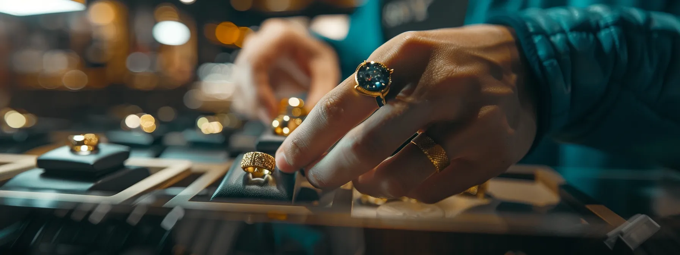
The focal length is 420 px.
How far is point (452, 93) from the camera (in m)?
0.238
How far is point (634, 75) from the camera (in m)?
0.300
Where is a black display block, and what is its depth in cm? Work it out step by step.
Location: (85, 162)
Edges: (36, 162), (129, 156)
Span in the image = √((129 - 36)² + (162 - 156)²) = 93 px
Physical span ≈ 6.3 cm
Depth = focal length · physical span / span in the image = 420 · 6.3 / 93 = 28.5 cm
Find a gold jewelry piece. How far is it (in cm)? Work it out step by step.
Location: (373, 80)
Edges: (364, 61), (384, 104)
Span in the image = √((384 - 364)² + (104 - 61)²) = 47 px
Physical span ≈ 2.6 cm
Depth = focal length · physical span / span in the image = 420 · 2.6 / 47 = 23.2 cm
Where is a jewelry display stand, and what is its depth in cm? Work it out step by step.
Location: (255, 186)
Edges: (219, 184), (294, 187)
Span in the image = √((294 - 219)² + (187 - 184)²) = 75 px
Physical span ≈ 4.5 cm
Depth = focal length · physical span / span in the image = 420 · 4.5 / 75 = 25.2 cm
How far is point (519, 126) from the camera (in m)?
0.265
